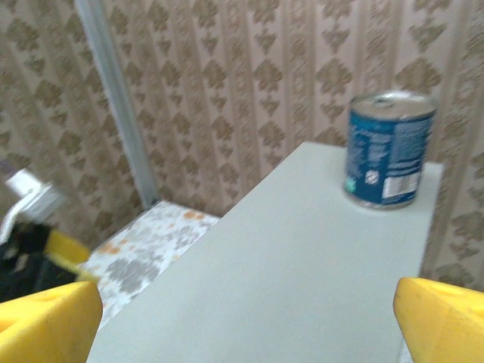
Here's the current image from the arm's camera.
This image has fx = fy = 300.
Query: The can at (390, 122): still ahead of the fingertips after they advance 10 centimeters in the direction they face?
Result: yes
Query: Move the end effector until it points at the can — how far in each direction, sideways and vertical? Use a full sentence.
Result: You point straight at the can after moving 14.1 centimeters to the right and 0.4 centimeters up.
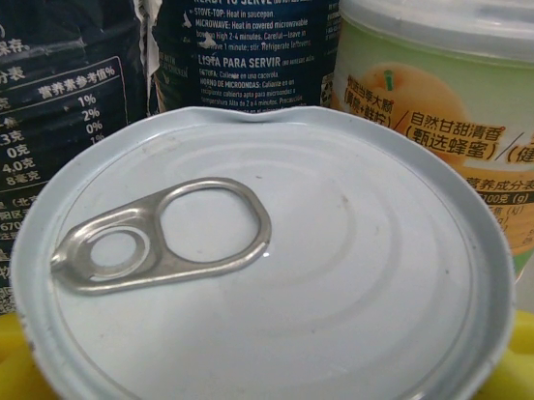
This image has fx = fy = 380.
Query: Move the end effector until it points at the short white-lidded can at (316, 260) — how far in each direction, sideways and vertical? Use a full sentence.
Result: You point straight at the short white-lidded can at (316, 260) after moving 0.8 centimeters to the right and 3.6 centimeters up.
